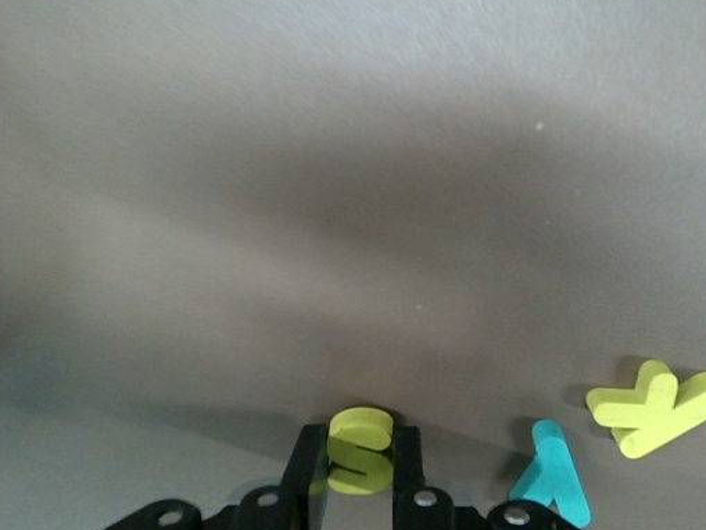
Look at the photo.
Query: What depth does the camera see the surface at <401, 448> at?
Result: 5.7 in.
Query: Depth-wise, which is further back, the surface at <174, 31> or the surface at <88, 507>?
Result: The surface at <88, 507>.
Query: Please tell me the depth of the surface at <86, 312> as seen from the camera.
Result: 6.2 in.
